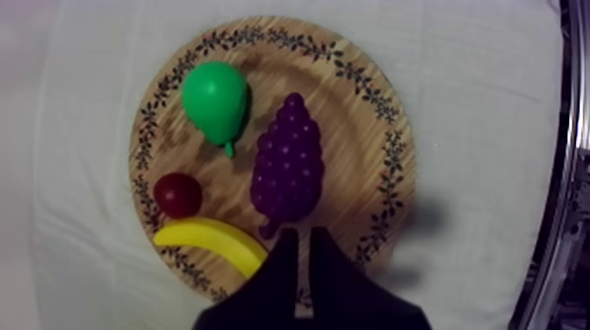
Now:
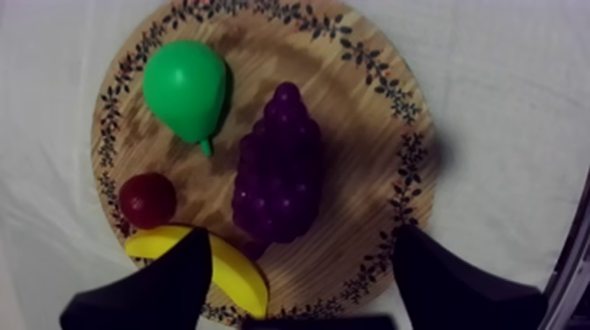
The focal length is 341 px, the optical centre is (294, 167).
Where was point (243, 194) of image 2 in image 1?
[260, 178]
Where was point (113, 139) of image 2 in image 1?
[149, 146]
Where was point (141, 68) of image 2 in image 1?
[177, 87]
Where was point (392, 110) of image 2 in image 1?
[376, 113]
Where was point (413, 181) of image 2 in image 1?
[396, 169]
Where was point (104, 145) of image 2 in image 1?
[140, 151]
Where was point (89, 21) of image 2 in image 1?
[131, 49]
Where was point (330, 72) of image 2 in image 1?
[327, 86]
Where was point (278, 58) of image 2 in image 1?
[287, 77]
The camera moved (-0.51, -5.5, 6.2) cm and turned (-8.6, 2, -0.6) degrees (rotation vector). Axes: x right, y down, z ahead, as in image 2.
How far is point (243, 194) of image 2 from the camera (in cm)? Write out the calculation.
In image 1: (260, 178)
Lens distortion: small
Corrected for the turn = (260, 178) rotated by (8.6, -2, 0.6) degrees = (248, 126)
Parallax in y = 126 - 194 = -68 px
Pixels from centre = 126 - 167 = -41 px
Depth = (focal length · move down - pixels from centre · move ahead) / parallax = (341 · (-5.5) - (-41) · 6.2) / (-68) = (-1875.5 - (-254.2)) / (-68) = -1621.3 / (-68) = 23.8 cm
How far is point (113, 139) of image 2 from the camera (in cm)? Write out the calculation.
In image 1: (149, 146)
Lens distortion: too large to triangulate
Depth by eye ≈ 30.2 cm
